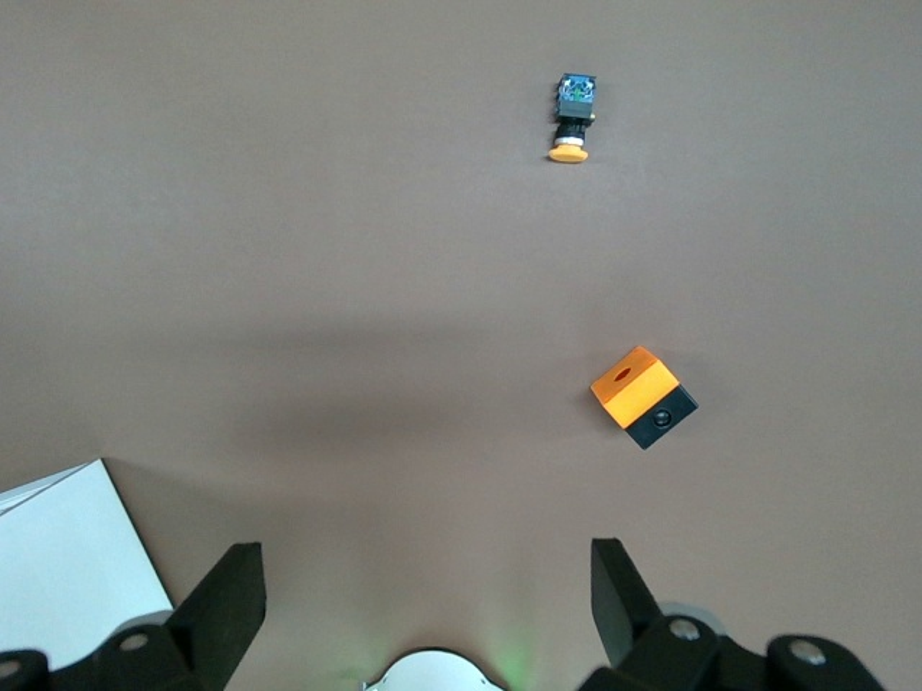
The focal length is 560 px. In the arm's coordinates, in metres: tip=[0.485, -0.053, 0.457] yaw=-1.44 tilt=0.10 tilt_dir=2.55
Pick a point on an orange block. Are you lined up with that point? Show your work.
Orange block: at (636, 385)
Where the gripper would land: (477, 323)
Error right in the image ≈ 0.160 m
Error up in the image ≈ -0.052 m
Image right, in the arm's axes = (cos(yaw), sin(yaw)) = (cos(-1.44), sin(-1.44)) = (0.130, -0.991)
Image up, in the arm's axes = (-sin(yaw), cos(yaw)) = (0.991, 0.130)
Move = error right * image right + error up * image up = 0.160 * (0.130, -0.991) + (-0.052) * (0.991, 0.130) = (-0.031, -0.165) m
Target = tip + move = (0.485, -0.053) + (-0.031, -0.165) = (0.454, -0.218) m
Distance to move = sqrt((-0.031)^2 + (-0.165)^2) = 0.168 m
Lined up (within 0.02 m)? 0.168 >= 0.02, so no
